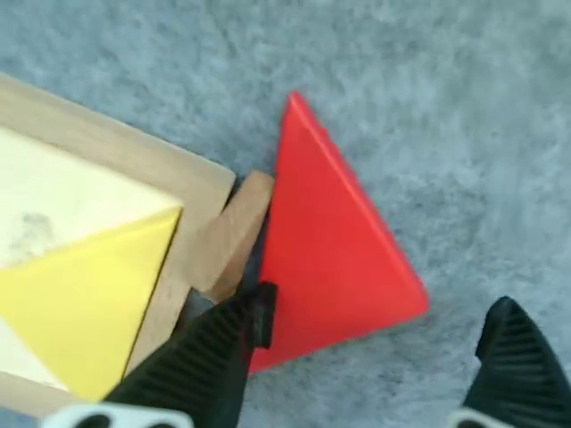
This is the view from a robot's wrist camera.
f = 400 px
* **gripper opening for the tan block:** 1.3 cm.
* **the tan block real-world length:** 3.4 cm.
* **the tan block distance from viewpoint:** 10.1 cm.
